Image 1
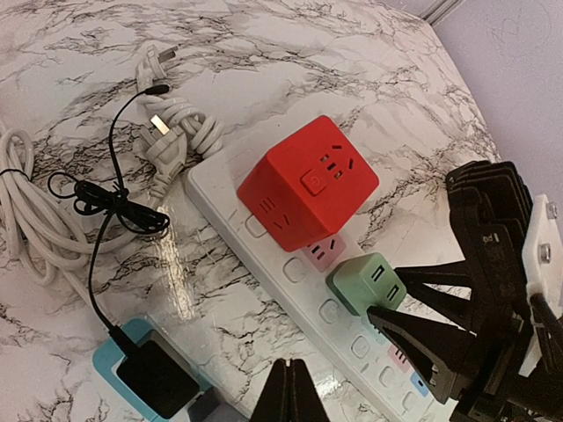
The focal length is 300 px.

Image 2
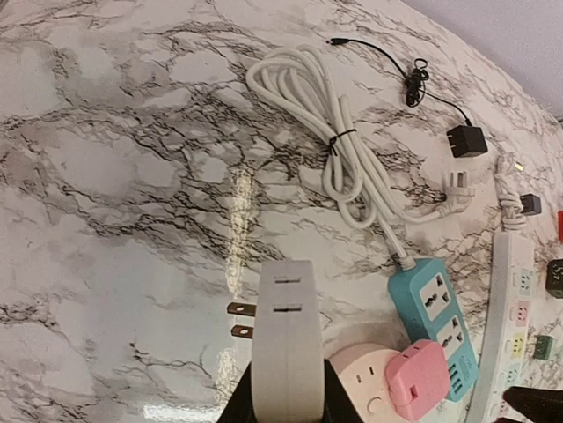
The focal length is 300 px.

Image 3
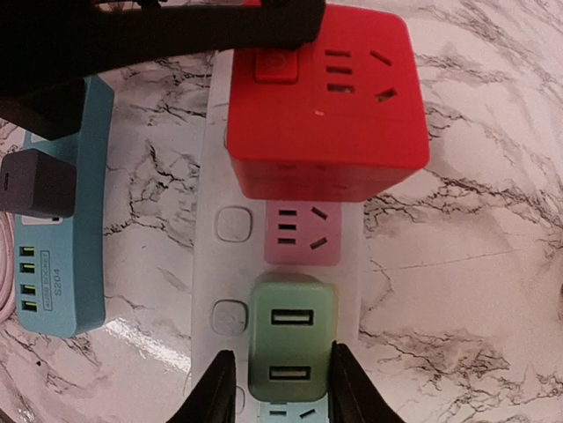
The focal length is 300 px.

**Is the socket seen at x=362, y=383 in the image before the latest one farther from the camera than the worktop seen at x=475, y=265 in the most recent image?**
Yes.

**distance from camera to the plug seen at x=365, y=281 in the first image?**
About 180 mm.

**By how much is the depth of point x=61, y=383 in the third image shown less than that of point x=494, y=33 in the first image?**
291 mm.

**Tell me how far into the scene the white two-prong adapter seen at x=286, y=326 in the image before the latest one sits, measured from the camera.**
About 75 mm.

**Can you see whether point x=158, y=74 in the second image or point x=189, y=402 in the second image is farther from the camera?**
Point x=158, y=74 in the second image.

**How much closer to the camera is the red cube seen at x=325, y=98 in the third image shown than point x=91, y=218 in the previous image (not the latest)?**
107 mm.

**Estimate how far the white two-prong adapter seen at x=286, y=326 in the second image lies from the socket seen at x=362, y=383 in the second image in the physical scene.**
About 175 mm.

